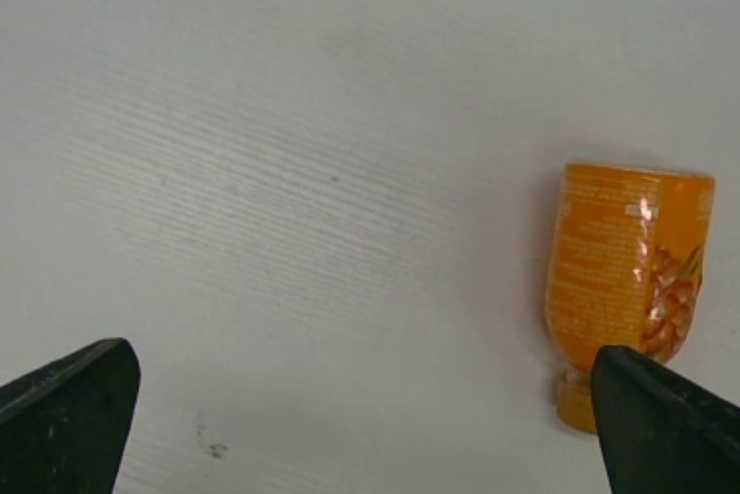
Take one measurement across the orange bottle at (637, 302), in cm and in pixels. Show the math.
Physical size ≈ 6.1 cm
Endpoints: (543, 290), (693, 310)
Size in pixels = √((693 − 543)² + (310 − 290)²) = 151 px
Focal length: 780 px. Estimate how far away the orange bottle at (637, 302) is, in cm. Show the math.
Depth = focal length × physical size ÷ size in pixels = 780 × 6.1 ÷ 151 = 31.5 cm
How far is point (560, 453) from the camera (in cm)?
36.1
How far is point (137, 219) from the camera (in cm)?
33.0
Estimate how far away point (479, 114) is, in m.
0.36
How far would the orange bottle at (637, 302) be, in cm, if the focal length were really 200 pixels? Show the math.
Depth = focal length × physical size ÷ size in pixels = 200 × 6.1 ÷ 151 = 8.1 cm
